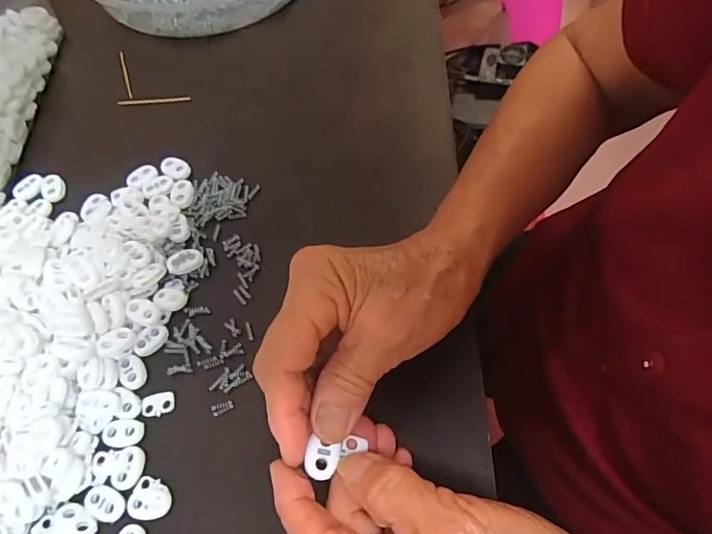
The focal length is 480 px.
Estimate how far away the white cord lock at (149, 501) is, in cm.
25.4
